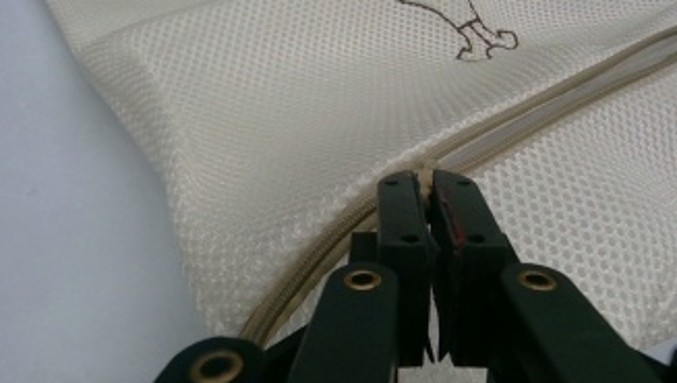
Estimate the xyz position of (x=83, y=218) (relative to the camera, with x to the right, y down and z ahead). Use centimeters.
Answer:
(-10.6, 1.1, 19.8)

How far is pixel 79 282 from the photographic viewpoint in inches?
7.13

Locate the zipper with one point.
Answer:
(603, 77)

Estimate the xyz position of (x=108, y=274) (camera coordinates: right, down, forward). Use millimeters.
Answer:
(-89, 32, 184)

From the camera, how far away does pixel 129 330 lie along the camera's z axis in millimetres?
171

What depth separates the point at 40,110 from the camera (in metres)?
0.23

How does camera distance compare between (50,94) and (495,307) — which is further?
(50,94)

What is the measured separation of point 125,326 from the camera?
172 mm

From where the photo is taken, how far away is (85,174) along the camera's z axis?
0.21 meters

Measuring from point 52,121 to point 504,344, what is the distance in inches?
9.23

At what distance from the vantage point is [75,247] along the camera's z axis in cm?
18.9

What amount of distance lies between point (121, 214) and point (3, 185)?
0.171ft

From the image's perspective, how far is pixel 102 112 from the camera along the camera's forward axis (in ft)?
0.77

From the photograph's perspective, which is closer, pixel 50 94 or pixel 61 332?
pixel 61 332

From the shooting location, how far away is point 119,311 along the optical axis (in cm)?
17.5

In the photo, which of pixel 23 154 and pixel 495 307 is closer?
pixel 495 307

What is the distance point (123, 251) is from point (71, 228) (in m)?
0.03

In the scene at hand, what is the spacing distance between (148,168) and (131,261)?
0.05 metres
